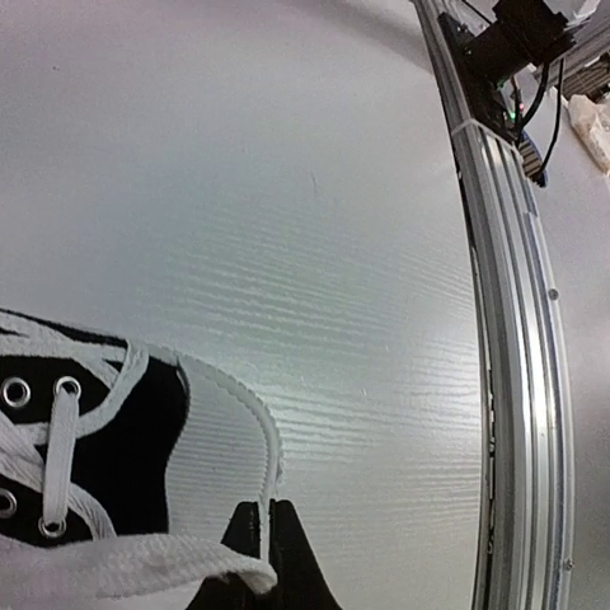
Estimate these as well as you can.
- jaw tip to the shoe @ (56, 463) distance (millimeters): 60
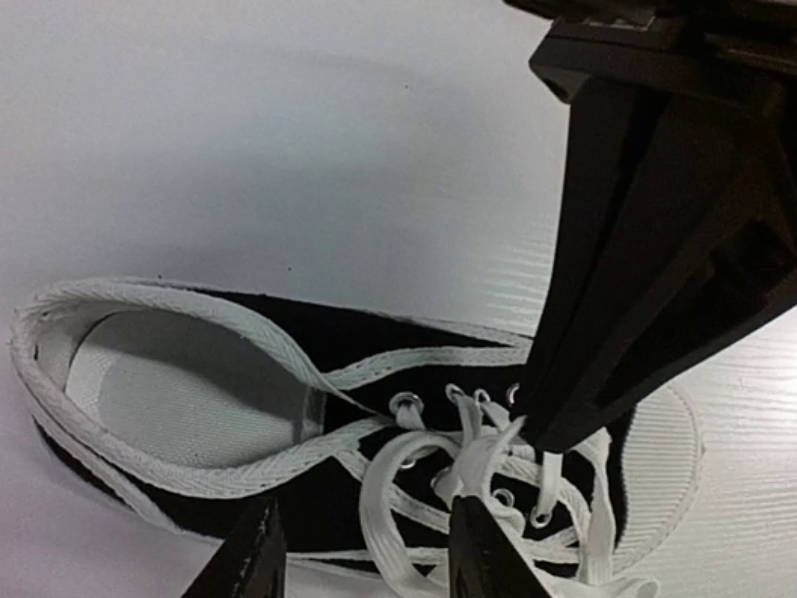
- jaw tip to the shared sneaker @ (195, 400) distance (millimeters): 80
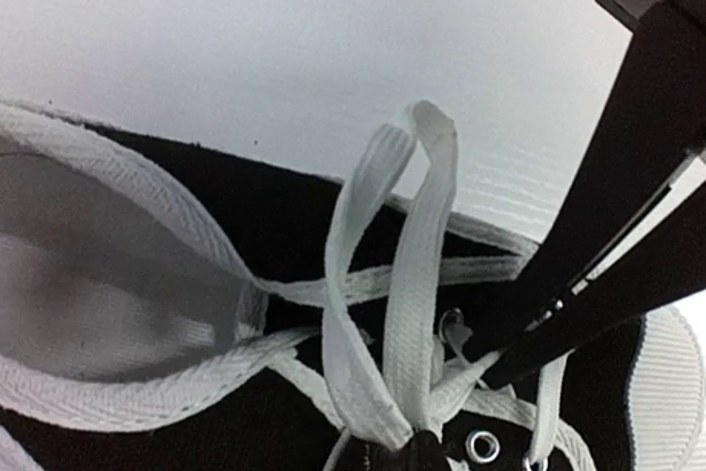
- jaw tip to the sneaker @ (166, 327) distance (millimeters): 55
